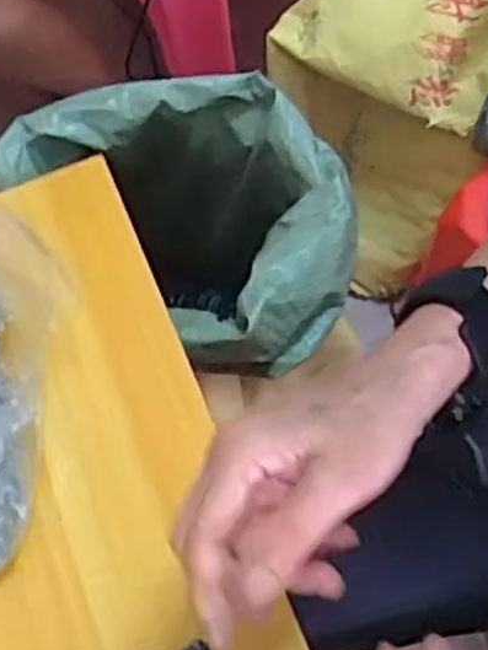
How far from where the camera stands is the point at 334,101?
0.907m

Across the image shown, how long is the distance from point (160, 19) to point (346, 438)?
0.826 metres

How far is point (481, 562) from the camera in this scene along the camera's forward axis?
49.2cm

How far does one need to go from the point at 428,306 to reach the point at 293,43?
21.44 inches

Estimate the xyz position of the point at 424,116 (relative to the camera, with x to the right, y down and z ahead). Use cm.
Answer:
(18.2, -21.0, 83.7)

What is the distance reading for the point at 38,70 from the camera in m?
0.992

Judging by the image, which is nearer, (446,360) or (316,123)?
(446,360)

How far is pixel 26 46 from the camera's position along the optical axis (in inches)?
37.74

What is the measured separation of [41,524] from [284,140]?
42.8 centimetres

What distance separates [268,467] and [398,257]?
2.223ft

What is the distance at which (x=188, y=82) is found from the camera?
0.781 meters

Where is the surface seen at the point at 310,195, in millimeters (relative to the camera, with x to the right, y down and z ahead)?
(59, -115, 747)

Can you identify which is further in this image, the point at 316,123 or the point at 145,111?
the point at 316,123

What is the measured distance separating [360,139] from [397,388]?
63.4 centimetres

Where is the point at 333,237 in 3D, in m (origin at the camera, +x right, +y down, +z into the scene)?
(0.076, -0.074, 0.713)

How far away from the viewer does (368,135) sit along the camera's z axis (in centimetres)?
92.4

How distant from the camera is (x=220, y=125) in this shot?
0.823 m

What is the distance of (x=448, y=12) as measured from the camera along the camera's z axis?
0.787 metres

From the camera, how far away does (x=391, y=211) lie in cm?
95.9

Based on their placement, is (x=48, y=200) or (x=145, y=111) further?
(x=145, y=111)

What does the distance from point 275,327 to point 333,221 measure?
11.0 centimetres

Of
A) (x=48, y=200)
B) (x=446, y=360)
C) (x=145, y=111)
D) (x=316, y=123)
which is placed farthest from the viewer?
(x=316, y=123)

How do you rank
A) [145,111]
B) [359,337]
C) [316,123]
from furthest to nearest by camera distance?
[359,337]
[316,123]
[145,111]
